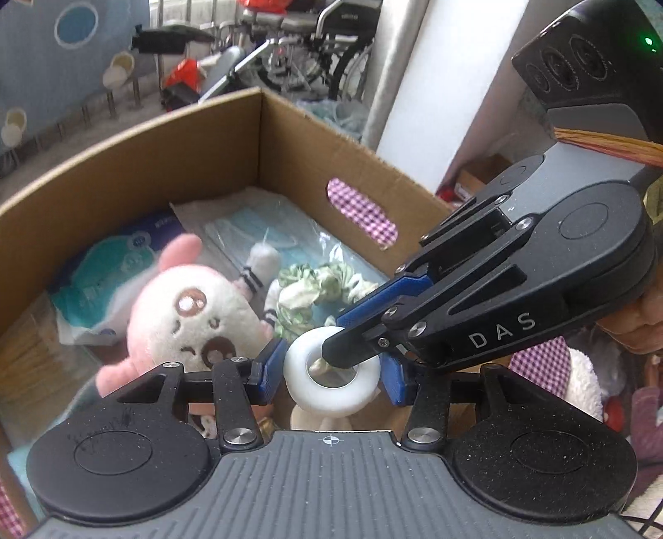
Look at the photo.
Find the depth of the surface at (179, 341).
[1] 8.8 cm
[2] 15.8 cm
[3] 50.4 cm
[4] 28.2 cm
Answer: [2] 15.8 cm
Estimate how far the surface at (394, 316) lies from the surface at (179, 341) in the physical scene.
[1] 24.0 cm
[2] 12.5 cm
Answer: [2] 12.5 cm
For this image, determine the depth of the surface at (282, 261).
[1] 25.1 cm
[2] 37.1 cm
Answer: [1] 25.1 cm
